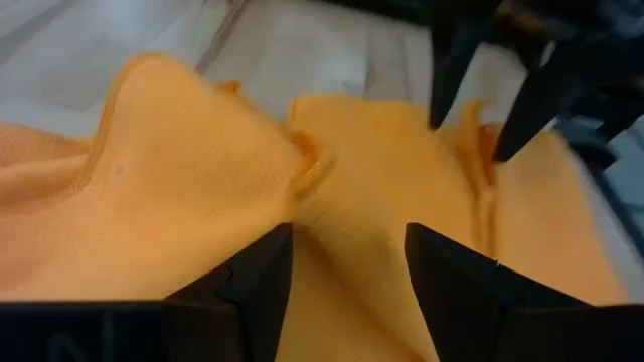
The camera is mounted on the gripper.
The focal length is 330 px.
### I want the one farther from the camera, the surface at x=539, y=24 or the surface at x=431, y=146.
The surface at x=431, y=146.

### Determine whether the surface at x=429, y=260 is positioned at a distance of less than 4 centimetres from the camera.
Nope.

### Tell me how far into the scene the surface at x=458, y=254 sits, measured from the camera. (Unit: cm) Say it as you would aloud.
Eight centimetres.

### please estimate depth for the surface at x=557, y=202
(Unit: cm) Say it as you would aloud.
Twenty-one centimetres.

